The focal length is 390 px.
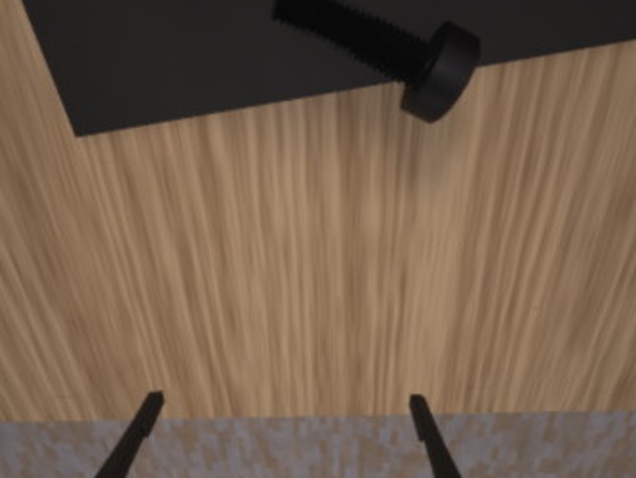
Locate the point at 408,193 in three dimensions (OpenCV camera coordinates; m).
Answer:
(0.040, -0.019, 0.183)

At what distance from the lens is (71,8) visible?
0.510ft

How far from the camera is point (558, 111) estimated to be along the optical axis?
0.569 feet

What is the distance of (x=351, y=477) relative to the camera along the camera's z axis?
1100 millimetres

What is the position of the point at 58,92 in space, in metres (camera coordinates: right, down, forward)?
(-0.107, -0.059, 0.165)

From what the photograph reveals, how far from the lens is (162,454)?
1056mm

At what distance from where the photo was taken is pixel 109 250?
0.622ft

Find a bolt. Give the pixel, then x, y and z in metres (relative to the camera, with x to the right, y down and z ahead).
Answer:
(385, 46), at (0.022, -0.063, 0.142)

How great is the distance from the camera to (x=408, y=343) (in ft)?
0.695

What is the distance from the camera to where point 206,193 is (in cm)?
18.1

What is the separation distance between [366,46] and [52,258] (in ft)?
0.568

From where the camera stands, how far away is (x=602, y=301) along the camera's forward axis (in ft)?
0.672

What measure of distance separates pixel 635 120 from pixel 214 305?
20.5 cm
